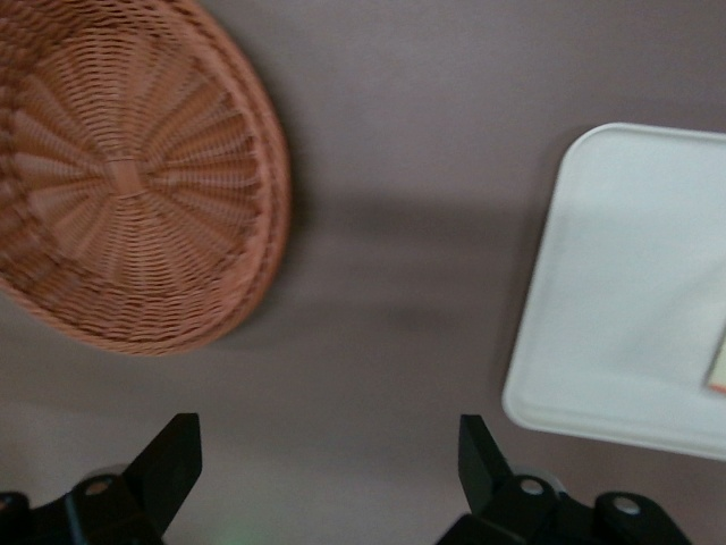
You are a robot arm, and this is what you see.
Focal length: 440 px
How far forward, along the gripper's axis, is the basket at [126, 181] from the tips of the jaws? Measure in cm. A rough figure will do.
23
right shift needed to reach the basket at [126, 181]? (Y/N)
N
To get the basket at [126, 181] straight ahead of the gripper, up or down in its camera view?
up
